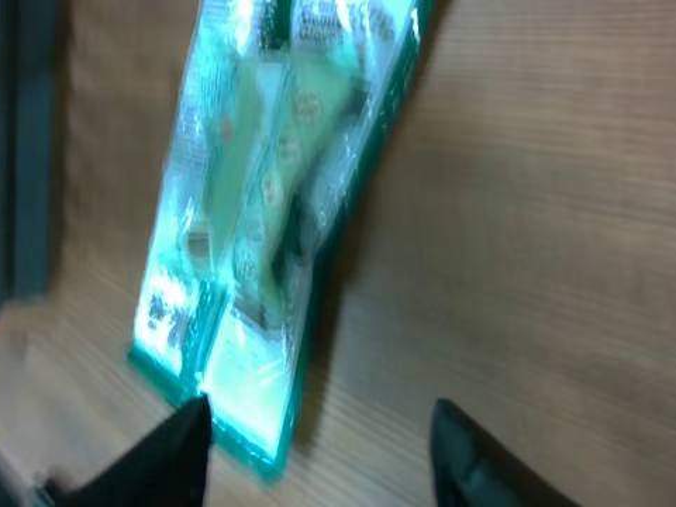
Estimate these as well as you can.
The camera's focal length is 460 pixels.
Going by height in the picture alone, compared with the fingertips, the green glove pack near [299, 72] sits higher.
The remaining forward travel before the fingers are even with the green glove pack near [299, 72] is 5.4 inches.
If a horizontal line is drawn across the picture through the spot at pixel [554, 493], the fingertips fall above it.
